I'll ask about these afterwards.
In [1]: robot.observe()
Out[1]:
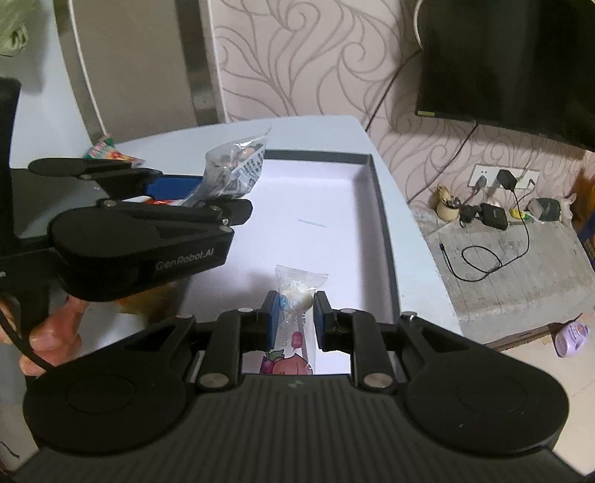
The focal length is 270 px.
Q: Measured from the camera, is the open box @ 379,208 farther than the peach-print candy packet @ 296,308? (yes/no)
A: Yes
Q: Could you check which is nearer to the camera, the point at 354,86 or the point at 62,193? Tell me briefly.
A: That's the point at 62,193.
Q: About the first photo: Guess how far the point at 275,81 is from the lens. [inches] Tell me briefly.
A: Estimated at 23.3 inches.
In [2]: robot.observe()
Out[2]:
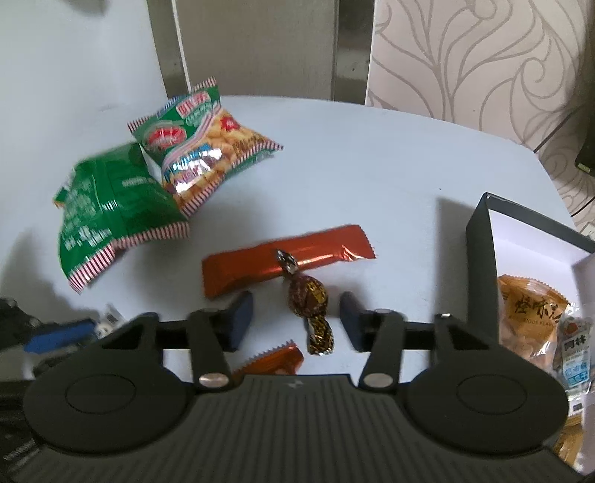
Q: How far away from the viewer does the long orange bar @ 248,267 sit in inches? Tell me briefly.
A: Around 7.1 inches.
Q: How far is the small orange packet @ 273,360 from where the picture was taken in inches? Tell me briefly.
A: Looks like 5.7 inches.
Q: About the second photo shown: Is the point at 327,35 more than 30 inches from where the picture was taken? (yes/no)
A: No
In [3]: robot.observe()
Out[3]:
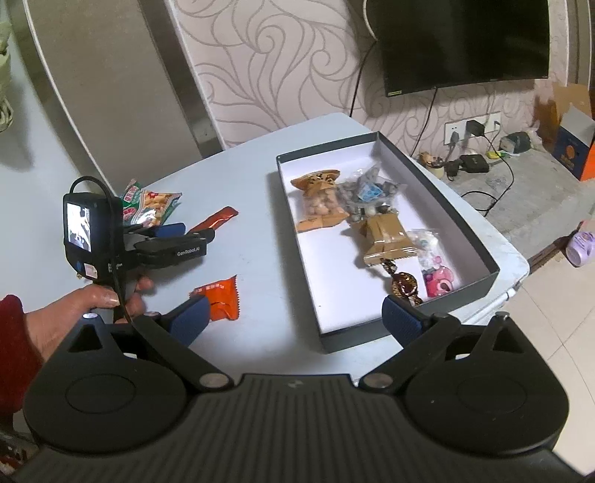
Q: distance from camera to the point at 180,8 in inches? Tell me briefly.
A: Around 18.1 inches.
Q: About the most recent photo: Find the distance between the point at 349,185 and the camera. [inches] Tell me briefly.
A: 14.5 inches.
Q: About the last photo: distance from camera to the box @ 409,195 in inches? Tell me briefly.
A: Roughly 13.7 inches.
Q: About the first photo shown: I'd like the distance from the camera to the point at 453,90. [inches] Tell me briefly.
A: About 20.1 inches.
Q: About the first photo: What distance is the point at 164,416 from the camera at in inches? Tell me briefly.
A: Maybe 1.6 inches.
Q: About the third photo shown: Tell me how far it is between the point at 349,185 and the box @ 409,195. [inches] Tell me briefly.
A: Just about 3.3 inches.
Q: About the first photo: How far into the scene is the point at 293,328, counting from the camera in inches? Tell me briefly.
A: 4.9 inches.
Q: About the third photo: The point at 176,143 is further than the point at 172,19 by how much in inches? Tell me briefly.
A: About 7.8 inches.
